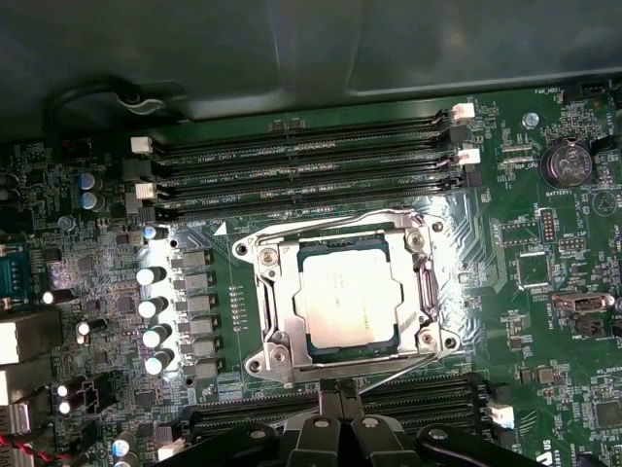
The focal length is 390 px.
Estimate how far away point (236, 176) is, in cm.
18.3
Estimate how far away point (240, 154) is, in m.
0.183
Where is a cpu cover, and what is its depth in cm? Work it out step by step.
Position in the image: (280, 293)
Endpoints: (259, 311), (437, 287)
Apparent size = sqrt((437 - 259)^2 + (311 - 287)^2) = 180 px
True size: about 8.4 cm
Depth = focal length * true size / apparent size = 390 * 8.4 / 180 = 18.2 cm
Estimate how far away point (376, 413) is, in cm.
17.8
